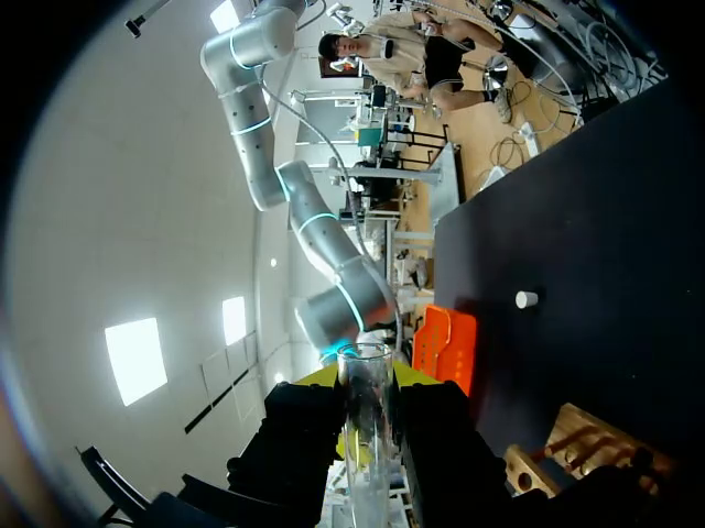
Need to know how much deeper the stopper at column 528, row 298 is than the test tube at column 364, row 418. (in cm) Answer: 14.8cm
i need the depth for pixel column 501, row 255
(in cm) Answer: 33.6cm
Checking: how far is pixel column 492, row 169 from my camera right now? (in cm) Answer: 103.0cm
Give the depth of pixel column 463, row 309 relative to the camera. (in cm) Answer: 47.6cm
